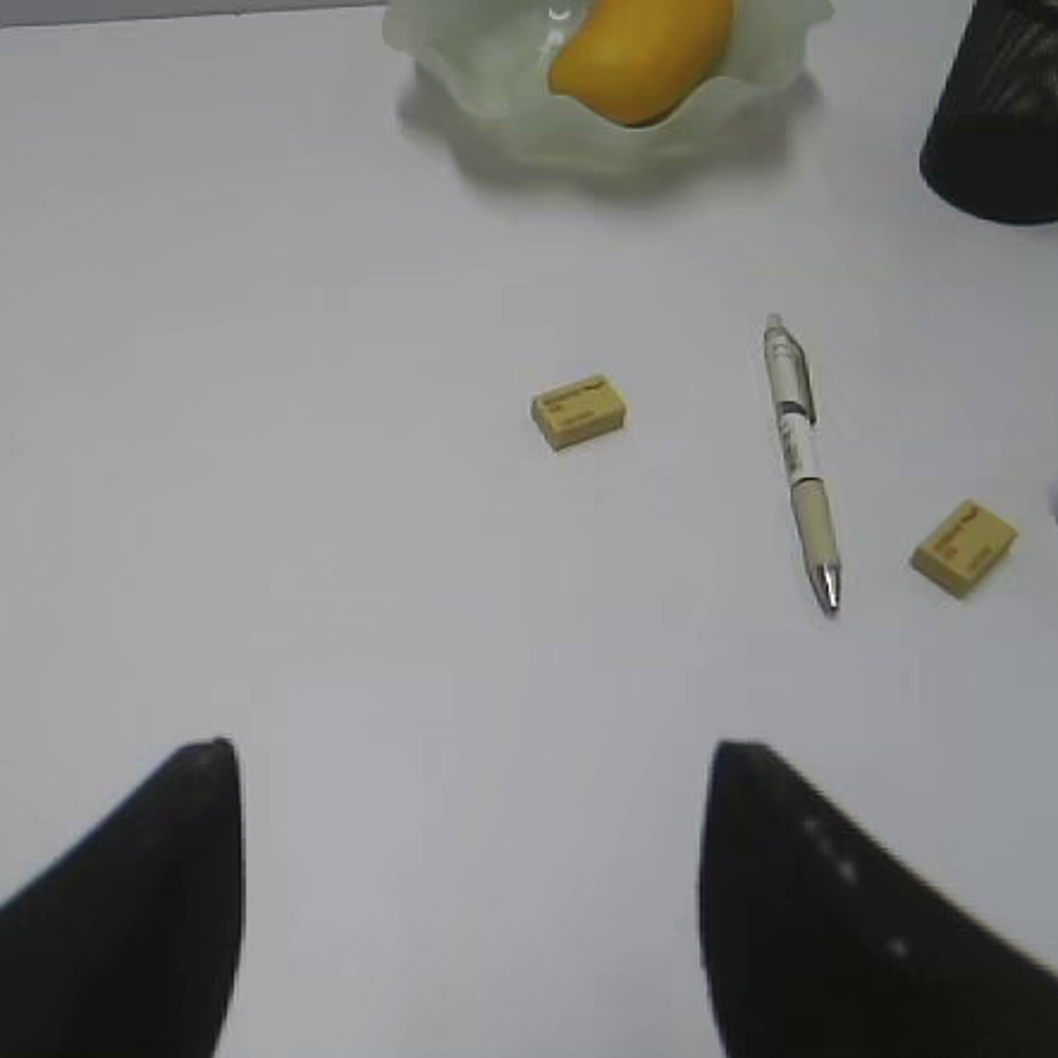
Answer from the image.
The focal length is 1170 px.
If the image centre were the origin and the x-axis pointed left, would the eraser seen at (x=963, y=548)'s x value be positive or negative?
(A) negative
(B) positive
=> (A) negative
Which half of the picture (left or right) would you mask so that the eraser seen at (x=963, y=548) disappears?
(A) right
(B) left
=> (A) right
